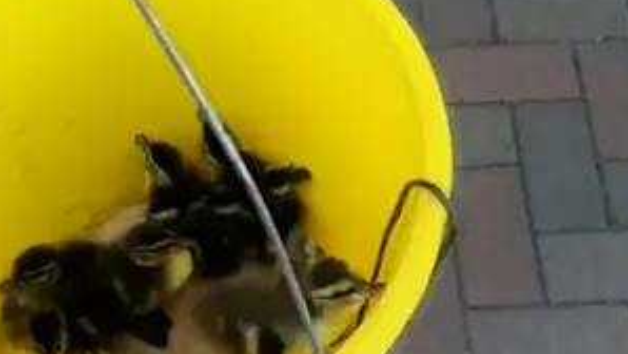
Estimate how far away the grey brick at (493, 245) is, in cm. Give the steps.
Edges: (483, 168), (505, 305)
Real span ≈ 13.7 cm
Span in pixels = √((505 − 483)² + (305 − 168)²) = 139 px
Focal length ≈ 1470 px
Distance = focal length × real span ÷ span in pixels = 1470 × 13.7 ÷ 139 = 144.9 cm
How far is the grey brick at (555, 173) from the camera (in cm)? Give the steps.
Edges: (548, 102), (571, 228)
Real span ≈ 13.1 cm
Span in pixels = √((571 − 548)² + (228 − 102)²) = 128 px
Distance = focal length × real span ÷ span in pixels = 1470 × 13.1 ÷ 128 = 150.4 cm
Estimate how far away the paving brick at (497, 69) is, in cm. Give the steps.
Edges: (440, 76), (574, 69)
Real span ≈ 14.4 cm
Span in pixels = √((574 − 440)² + (76 − 69)²) = 134 px
Distance = focal length × real span ÷ span in pixels = 1470 × 14.4 ÷ 134 = 158.0 cm
